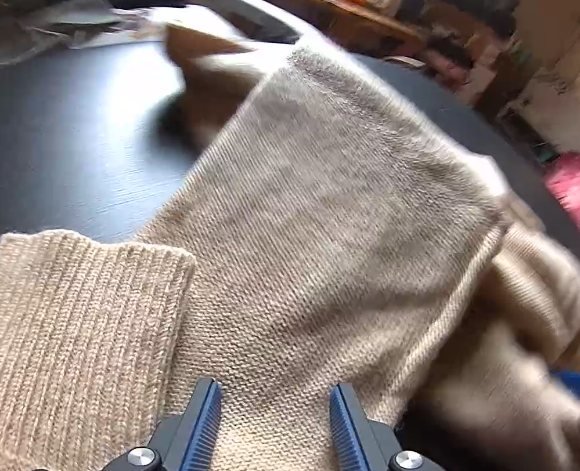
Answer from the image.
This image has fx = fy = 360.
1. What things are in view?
A beige knitted garment on a dark table, two gripper fingers, and blurry clutter in the background.
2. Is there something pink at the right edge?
Yes, a bright pink item.
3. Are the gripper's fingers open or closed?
The gripper's fingers are open, with a gap between them.
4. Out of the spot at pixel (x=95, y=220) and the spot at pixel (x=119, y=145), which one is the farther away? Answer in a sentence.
Comparing the spot at pixel (x=95, y=220) with the spot at pixel (x=119, y=145), the object at greater depth is the spot at pixel (x=119, y=145).
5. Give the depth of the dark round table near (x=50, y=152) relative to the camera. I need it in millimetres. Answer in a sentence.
Measured from the camera, the dark round table near (x=50, y=152) is 180 mm away.
